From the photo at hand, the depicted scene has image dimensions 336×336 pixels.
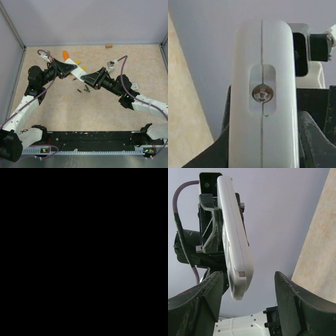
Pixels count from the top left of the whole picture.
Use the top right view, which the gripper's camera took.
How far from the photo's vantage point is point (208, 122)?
919 mm

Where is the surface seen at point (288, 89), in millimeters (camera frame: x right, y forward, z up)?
(10, 95, -1)

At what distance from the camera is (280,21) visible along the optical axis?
0.334 ft

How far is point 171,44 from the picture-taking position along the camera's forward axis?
2.617 feet

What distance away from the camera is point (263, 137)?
0.091 m

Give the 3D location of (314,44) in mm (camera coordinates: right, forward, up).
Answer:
(53, 299, 33)

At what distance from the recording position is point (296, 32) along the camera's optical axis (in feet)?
0.974

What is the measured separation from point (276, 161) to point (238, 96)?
2.0 centimetres

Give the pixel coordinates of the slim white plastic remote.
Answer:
[264, 73]

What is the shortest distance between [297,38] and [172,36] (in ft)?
1.826

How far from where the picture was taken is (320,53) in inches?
11.86

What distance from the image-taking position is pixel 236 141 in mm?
91

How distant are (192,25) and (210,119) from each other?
0.240m

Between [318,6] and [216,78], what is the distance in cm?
30.4

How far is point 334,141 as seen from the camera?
0.792ft
